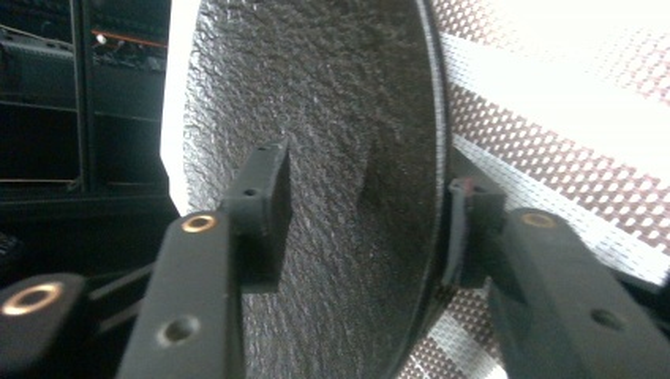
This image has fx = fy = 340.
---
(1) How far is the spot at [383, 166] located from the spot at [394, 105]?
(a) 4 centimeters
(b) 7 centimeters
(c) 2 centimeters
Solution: (c) 2 centimeters
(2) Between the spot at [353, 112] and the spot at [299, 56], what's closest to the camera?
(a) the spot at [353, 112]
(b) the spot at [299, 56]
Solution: (a) the spot at [353, 112]
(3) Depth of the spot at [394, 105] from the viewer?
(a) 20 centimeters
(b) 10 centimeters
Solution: (b) 10 centimeters
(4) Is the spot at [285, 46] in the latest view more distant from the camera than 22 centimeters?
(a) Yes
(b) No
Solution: (b) No
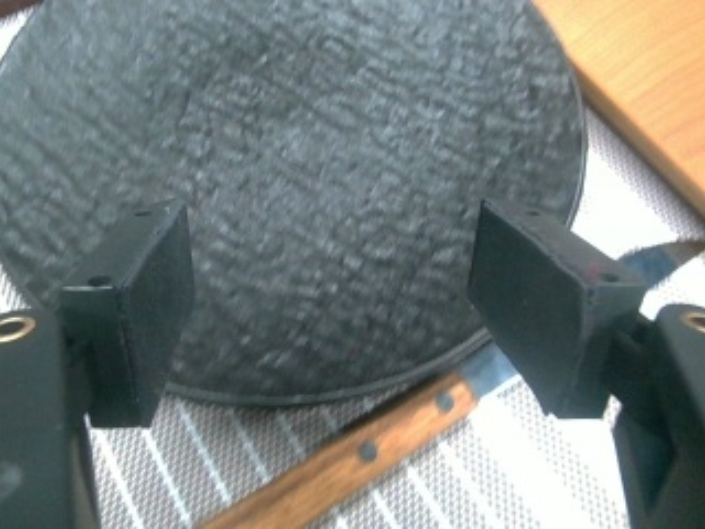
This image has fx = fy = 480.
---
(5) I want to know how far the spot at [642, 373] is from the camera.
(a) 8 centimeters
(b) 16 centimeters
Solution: (a) 8 centimeters
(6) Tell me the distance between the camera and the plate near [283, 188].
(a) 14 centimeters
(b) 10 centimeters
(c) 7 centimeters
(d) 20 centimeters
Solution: (d) 20 centimeters
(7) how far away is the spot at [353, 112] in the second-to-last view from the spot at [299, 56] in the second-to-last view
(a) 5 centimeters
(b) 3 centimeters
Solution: (a) 5 centimeters
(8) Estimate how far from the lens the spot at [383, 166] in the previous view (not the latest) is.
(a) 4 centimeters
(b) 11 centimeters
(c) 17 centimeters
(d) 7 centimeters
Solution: (b) 11 centimeters
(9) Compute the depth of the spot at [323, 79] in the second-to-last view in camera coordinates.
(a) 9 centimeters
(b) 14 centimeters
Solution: (b) 14 centimeters
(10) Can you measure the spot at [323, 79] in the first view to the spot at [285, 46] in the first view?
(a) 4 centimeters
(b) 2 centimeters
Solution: (a) 4 centimeters
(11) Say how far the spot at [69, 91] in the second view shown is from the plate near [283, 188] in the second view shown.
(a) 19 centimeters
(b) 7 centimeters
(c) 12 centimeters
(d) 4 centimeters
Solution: (c) 12 centimeters
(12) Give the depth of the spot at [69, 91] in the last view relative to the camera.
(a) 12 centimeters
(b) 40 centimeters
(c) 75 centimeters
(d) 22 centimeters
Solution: (d) 22 centimeters
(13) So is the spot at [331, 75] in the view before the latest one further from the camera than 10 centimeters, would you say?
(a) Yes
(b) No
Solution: (a) Yes
